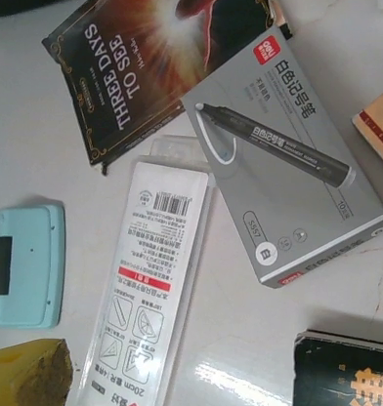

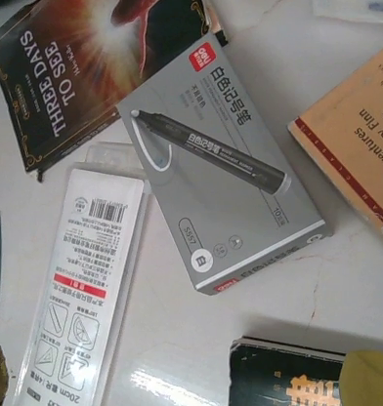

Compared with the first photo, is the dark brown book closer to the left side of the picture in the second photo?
Yes
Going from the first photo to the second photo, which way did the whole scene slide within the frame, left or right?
Left
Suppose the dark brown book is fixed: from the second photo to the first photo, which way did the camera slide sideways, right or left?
Left
